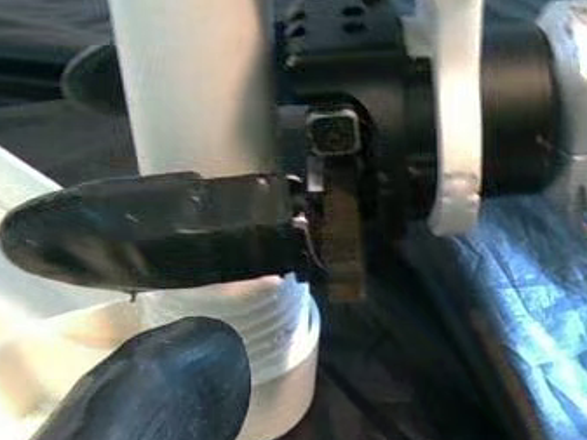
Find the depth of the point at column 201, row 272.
I'd say 0.164 m.
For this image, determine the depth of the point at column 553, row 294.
Depth: 0.285 m.
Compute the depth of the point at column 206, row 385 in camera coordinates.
Estimated at 0.087 m.
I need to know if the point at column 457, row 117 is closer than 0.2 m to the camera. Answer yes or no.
Yes.
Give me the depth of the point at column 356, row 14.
Roughly 0.180 m from the viewpoint.
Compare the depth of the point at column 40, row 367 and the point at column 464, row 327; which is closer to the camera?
It's the point at column 40, row 367.
